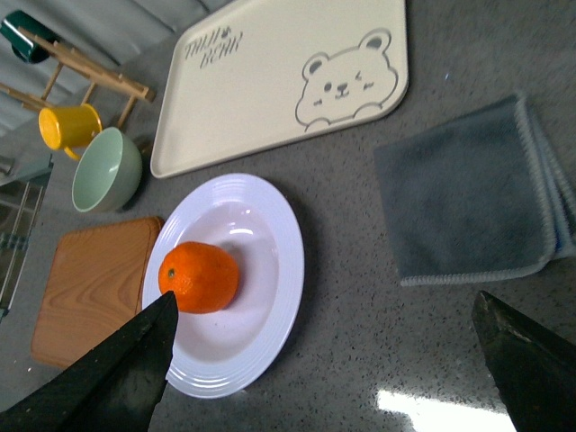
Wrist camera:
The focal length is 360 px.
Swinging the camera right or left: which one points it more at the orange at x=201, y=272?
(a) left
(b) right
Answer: a
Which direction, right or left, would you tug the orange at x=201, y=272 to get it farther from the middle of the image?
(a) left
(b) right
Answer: a
